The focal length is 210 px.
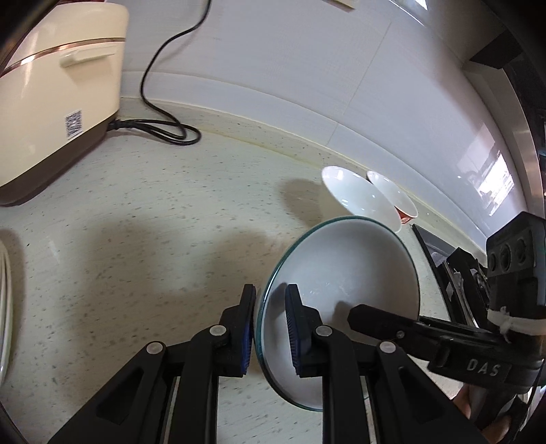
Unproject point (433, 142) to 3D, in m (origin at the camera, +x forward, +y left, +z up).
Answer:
(0.307, -0.345, 0.192)

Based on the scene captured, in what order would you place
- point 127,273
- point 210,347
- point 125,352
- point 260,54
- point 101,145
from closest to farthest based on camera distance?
1. point 210,347
2. point 125,352
3. point 127,273
4. point 101,145
5. point 260,54

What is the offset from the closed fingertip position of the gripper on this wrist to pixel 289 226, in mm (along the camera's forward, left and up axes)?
(97, -23, 44)

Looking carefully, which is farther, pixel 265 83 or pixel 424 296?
pixel 265 83

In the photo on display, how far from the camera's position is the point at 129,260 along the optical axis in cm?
13.6

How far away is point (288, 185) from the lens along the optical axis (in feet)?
0.935

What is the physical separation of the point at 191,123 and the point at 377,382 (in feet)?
1.307

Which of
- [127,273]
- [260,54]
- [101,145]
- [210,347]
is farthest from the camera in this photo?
[260,54]

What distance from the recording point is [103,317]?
0.100 m

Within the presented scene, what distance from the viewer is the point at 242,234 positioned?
195mm

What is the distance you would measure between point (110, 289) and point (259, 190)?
196 millimetres

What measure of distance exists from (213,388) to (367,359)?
5.6cm

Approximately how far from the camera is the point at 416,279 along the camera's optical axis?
0.363 feet

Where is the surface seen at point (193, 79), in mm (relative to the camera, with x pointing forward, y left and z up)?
(267, 128, 262)

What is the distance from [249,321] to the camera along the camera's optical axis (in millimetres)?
86

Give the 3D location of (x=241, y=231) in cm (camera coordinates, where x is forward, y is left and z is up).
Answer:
(19.7, 2.6, 0.3)

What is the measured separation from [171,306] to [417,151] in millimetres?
480

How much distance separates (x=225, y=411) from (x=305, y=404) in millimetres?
49

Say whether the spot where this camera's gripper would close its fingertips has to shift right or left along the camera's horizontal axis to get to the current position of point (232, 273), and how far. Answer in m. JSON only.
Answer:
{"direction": "left", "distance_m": 0.029}

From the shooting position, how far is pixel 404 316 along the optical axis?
0.369 ft

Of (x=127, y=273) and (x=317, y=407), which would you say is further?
(x=127, y=273)

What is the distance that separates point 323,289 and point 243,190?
0.517 feet

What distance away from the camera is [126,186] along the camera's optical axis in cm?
18.3

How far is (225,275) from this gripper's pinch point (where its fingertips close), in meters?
0.045

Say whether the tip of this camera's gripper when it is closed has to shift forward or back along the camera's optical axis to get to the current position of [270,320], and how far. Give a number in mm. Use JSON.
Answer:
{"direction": "back", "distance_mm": 24}

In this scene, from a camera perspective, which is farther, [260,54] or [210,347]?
[260,54]

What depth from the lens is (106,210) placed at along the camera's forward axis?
0.155 m
